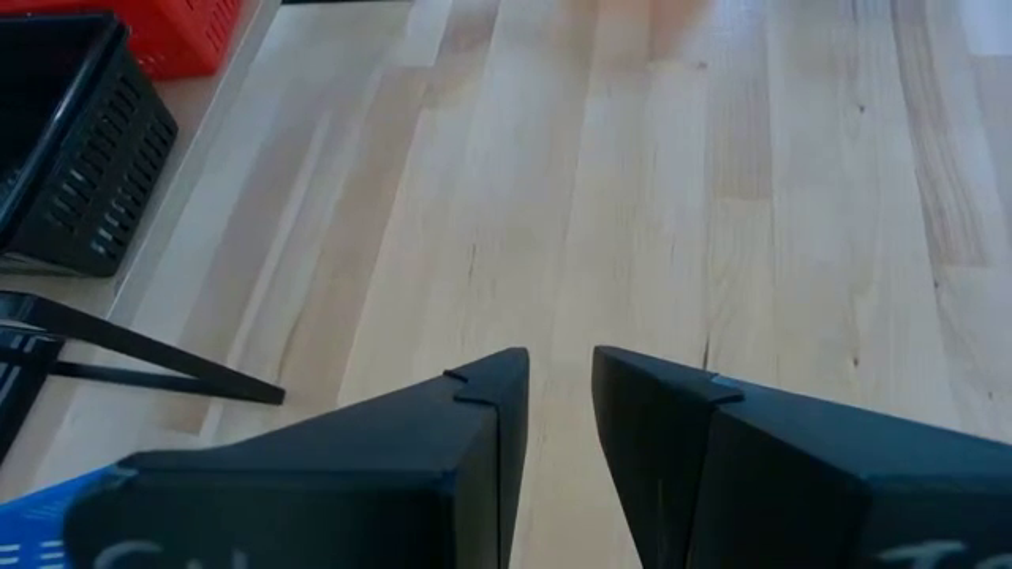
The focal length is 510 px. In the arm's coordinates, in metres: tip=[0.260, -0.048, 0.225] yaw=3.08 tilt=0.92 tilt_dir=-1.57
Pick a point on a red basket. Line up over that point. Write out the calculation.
Red basket: pixel (181, 29)
Where the gripper would land: (562, 529)
Gap right in the image ~ -0.174 m
Gap up in the image ~ 0.199 m
Image right, in the arm's axes = (cos(yaw), sin(yaw)) = (cos(3.08), sin(3.08)) = (-0.998, 0.062)
Image up, in the arm's axes = (-sin(yaw), cos(yaw)) = (-0.062, -0.998)
Move = gap right * image right + gap up * image up = -0.174 * (-0.998, 0.062) + 0.199 * (-0.062, -0.998) = (0.161, -0.209) m
New position = tip + move = (0.260, -0.048) + (0.161, -0.209) = (0.421, -0.257) m
Distance to move = sqrt(0.161**2 + (-0.209)**2) = 0.264 m
Lined up already (within 0.02 m)? 0.264 >= 0.02, so no
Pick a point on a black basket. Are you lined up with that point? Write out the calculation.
Black basket: pixel (86, 119)
Where the gripper would land: (562, 529)
Gap right in the image ~ -0.181 m
Gap up in the image ~ 0.123 m
Image right, in the arm's axes = (cos(yaw), sin(yaw)) = (cos(3.08), sin(3.08)) = (-0.998, 0.062)
Image up, in the arm's axes = (-sin(yaw), cos(yaw)) = (-0.062, -0.998)
Move = gap right * image right + gap up * image up = -0.181 * (-0.998, 0.062) + 0.123 * (-0.062, -0.998) = (0.173, -0.134) m
New position = tip + move = (0.260, -0.048) + (0.173, -0.134) = (0.433, -0.182) m
Distance to move = sqrt(0.173**2 + (-0.134)**2) = 0.219 m
Lined up (within 0.02 m)? 0.219 >= 0.02, so no
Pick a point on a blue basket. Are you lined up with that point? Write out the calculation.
Blue basket: pixel (29, 514)
Where the gripper would land: (562, 529)
Gap right in the image ~ -0.307 m
Gap up in the image ~ 0.007 m
Image right, in the arm's axes = (cos(yaw), sin(yaw)) = (cos(3.08), sin(3.08)) = (-0.998, 0.062)
Image up, in the arm's axes = (-sin(yaw), cos(yaw)) = (-0.062, -0.998)
Move = gap right * image right + gap up * image up = -0.307 * (-0.998, 0.062) + 0.007 * (-0.062, -0.998) = (0.306, -0.026) m
New position = tip + move = (0.260, -0.048) + (0.306, -0.026) = (0.566, -0.074) m
Distance to move = sqrt(0.306**2 + (-0.026)**2) = 0.307 m
Lined up (within 0.02 m)? 0.307 >= 0.02, so no
